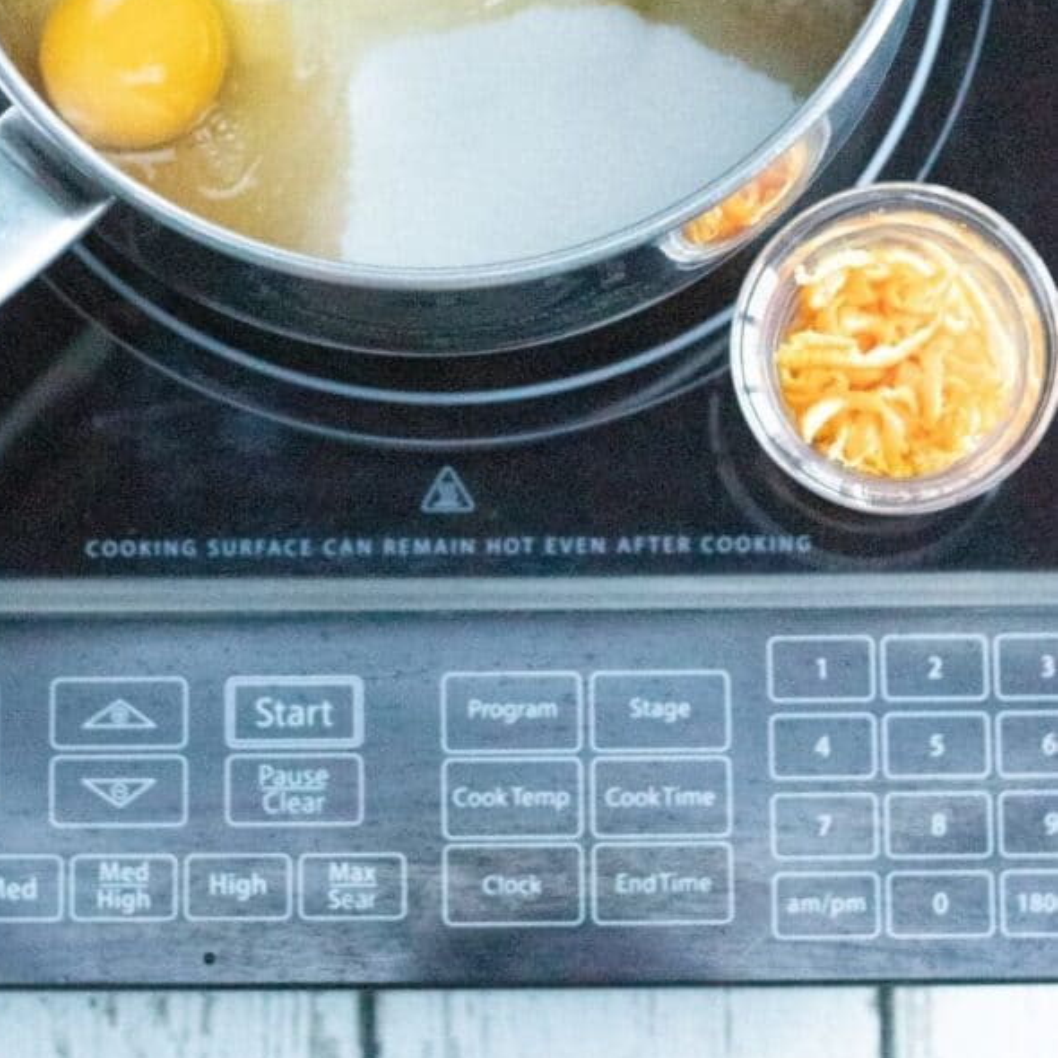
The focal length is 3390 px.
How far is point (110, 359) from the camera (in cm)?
71.3
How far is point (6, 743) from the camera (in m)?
0.700
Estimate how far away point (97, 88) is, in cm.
68.1
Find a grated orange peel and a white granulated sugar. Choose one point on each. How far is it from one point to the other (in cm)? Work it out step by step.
Grated orange peel: pixel (895, 357), depth ≈ 70.9 cm
White granulated sugar: pixel (538, 133), depth ≈ 69.2 cm
Difference in the image plane ≈ 8.8 cm
Depth difference = 70.9 − 69.2 = 1.7 cm
Total distance = √(difference in the image plane² + depth difference²) = √(8.8² + 1.7²) = 9.0 cm
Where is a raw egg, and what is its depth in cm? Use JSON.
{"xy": [133, 52], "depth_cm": 68.1}
